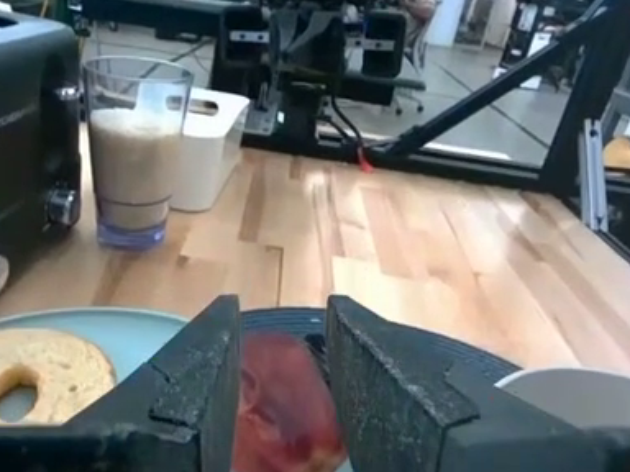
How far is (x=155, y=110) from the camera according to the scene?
1.220ft

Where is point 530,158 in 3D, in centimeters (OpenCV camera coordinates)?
(31.0, -11.5, 82.6)

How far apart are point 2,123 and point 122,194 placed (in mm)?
122

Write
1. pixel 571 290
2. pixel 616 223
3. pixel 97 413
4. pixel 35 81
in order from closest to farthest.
pixel 97 413 → pixel 35 81 → pixel 571 290 → pixel 616 223

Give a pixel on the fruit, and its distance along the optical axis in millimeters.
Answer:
[281, 417], 223 millimeters

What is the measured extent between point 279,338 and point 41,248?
220mm

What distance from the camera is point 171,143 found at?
0.401 meters

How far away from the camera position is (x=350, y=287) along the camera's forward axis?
0.446 meters

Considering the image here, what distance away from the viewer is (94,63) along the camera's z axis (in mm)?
375

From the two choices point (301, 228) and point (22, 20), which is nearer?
point (22, 20)

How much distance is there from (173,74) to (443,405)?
38.5 centimetres

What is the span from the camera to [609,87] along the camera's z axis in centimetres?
69.8

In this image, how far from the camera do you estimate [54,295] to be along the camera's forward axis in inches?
13.63

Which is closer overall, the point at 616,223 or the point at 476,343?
the point at 476,343

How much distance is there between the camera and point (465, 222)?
624 mm

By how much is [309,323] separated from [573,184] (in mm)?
519

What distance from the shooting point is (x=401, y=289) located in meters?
0.461

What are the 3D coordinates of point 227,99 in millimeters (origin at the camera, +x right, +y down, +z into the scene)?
(-104, -162, 618)
